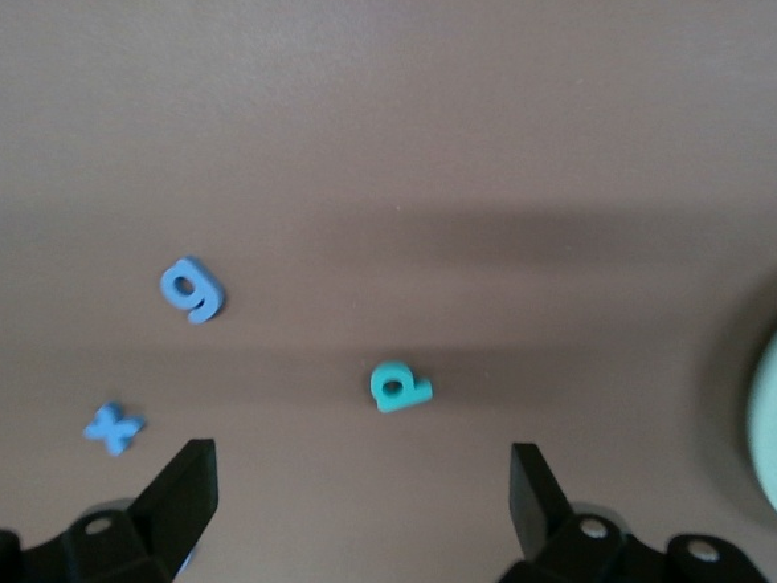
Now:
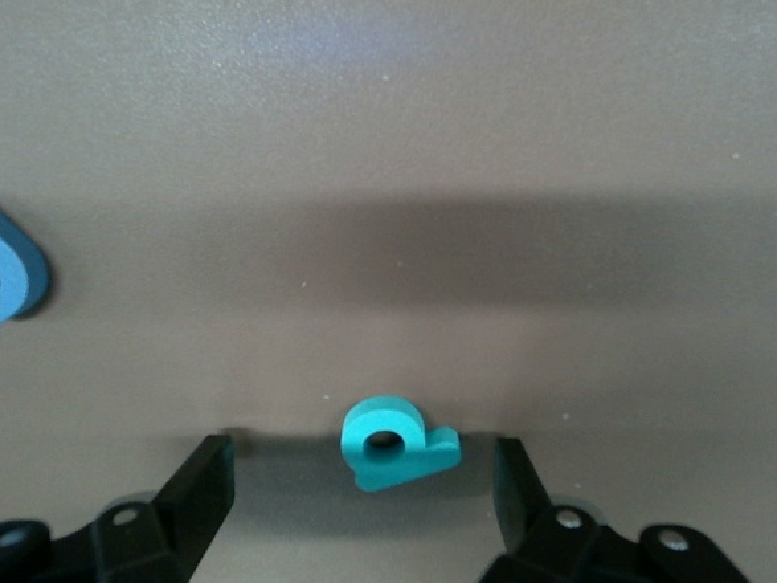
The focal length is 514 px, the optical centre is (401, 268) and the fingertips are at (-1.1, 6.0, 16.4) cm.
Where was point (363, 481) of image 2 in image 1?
[381, 406]
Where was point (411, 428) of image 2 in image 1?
[407, 379]
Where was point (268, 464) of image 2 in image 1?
[328, 397]
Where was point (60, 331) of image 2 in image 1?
[228, 325]
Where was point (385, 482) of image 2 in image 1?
[394, 407]
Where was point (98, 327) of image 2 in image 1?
[248, 322]
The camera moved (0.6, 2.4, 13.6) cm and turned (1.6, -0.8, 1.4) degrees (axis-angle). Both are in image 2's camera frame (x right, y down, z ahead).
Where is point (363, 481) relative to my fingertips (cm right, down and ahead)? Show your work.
In image 1: (381, 406)
Lens distortion: small
Corrected for the turn = (381, 406) rotated by (-1.6, 0.8, -1.4) degrees = (392, 422)
Disparity in y = 422 - 481 = -59 px
Pixels from centre = 422 - 268 = 154 px
Depth = (focal length * move down - pixels from centre * move ahead) / disparity = (514 * 2.4 - 154 * 13.6) / (-59) = (1233.6 - 2094.4) / (-59) = -860.8 / (-59) = 14.6 cm
Right of the camera = (x - centre x) * depth / focal length = (363 - 401) * 14.6 / 514 = -1.1 cm
Down from the camera = (y - centre y) * depth / focal length = (481 - 268) * 14.6 / 514 = 6.1 cm
From the fingertips = (right, down, depth) - fingertips = (-1.1, 6.1, 14.6) - (-1.1, 6.0, 16.4) = (0.0, 0.1, -1.8) cm
Between the fingers? yes
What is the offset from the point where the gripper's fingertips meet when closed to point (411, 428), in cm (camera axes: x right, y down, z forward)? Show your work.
In image 1: (407, 379)
Lens distortion: small
Corrected for the turn = (407, 379) rotated by (-1.6, 0.8, -1.4) degrees = (417, 394)
Disparity in y = 394 - 428 = -34 px
Pixels from centre = 394 - 268 = 126 px
Depth = (focal length * move down - pixels from centre * move ahead) / disparity = (514 * 2.4 - 126 * 13.6) / (-34) = (1233.6 - 1713.6) / (-34) = -480 / (-34) = 14.1 cm
Right of the camera = (x - centre x) * depth / focal length = (411 - 401) * 14.1 / 514 = 0.3 cm
Down from the camera = (y - centre y) * depth / focal length = (428 - 268) * 14.1 / 514 = 4.4 cm
From the fingertips = (right, down, depth) - fingertips = (0.3, 4.4, 14.1) - (-1.1, 6.0, 16.4) = (1.4, -1.6, -2.3) cm
Between the fingers? no
